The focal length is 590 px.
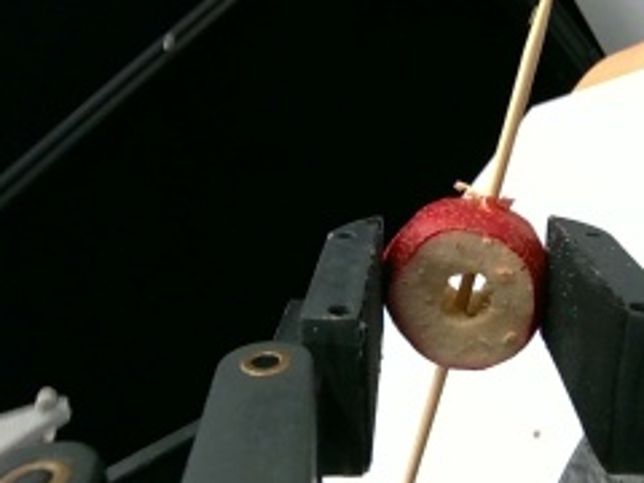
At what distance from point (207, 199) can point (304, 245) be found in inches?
8.43

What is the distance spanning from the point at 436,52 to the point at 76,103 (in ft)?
2.511

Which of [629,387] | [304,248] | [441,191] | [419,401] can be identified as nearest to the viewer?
[629,387]

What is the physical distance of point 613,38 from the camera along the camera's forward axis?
4.946 ft

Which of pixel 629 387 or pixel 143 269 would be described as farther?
pixel 143 269

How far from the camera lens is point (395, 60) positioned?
51.83 inches

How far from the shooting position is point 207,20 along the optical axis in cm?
114.6

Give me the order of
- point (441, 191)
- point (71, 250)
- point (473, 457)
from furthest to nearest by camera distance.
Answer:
point (441, 191)
point (71, 250)
point (473, 457)

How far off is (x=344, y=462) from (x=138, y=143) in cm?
112.8

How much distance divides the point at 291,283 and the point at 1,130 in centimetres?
57.0

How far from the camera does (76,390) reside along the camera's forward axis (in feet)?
3.636

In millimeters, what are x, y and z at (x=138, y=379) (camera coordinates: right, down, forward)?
(-328, 252, 1139)

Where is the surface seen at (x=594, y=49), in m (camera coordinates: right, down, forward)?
(0.649, -0.460, 1.298)

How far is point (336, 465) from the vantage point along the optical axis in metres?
0.076

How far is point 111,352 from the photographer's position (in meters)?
1.128

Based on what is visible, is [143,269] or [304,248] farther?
[304,248]

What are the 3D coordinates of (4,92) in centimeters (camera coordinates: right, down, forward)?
(-52.6, -25.2, 107.1)

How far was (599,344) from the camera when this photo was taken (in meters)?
0.072

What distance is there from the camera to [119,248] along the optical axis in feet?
3.710

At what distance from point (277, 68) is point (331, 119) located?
0.495 ft

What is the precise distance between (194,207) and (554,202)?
34.90 inches

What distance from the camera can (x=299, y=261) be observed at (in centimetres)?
124.4
